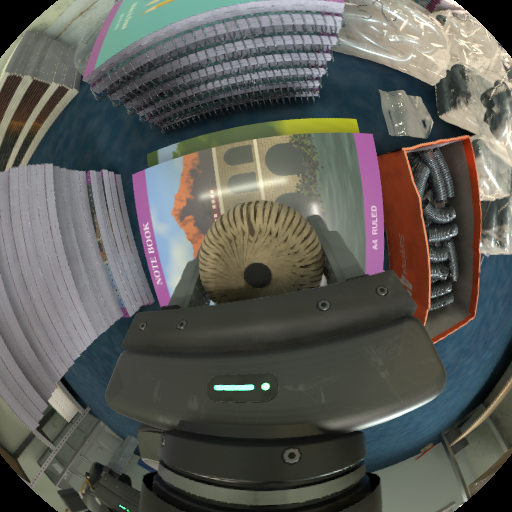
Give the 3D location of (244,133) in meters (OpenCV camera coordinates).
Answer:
(-0.013, -0.136, 0.187)

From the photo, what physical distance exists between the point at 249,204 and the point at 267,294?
50mm

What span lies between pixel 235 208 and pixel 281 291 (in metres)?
0.049

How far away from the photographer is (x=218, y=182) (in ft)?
0.620

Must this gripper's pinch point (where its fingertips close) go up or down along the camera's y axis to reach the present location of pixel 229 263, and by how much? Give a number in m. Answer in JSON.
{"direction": "down", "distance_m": 0.019}

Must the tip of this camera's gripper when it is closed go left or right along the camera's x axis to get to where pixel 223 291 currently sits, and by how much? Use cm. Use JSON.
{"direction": "left", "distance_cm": 2.2}

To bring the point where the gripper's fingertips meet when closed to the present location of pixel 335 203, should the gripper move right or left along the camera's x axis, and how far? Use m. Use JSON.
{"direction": "right", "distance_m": 0.076}

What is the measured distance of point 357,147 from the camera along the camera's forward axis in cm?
16.3

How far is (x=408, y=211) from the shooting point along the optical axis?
20.8 centimetres

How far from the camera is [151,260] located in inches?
8.70

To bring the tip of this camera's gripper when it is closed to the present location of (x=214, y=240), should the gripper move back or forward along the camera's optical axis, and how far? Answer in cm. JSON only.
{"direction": "back", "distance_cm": 5.6}

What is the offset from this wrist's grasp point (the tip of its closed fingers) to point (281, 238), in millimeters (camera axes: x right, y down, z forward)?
(7, 7, -60)

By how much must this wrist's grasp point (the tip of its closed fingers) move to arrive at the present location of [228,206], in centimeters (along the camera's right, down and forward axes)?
(-3.3, -3.6, 4.3)

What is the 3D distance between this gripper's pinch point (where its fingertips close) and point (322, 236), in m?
0.053

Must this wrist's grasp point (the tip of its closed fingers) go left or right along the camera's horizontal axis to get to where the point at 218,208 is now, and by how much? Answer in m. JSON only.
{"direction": "left", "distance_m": 0.044}

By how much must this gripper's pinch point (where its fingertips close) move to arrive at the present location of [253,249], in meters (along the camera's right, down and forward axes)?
(-0.006, 0.012, -0.057)

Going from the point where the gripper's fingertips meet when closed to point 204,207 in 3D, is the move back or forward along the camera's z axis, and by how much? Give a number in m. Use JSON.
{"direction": "forward", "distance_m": 0.045}

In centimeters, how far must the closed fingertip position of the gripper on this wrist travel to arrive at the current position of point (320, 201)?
7.8

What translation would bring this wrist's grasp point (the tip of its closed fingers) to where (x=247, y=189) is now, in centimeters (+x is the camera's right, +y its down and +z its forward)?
(-1.3, -5.2, 3.6)

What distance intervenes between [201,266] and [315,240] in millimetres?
61
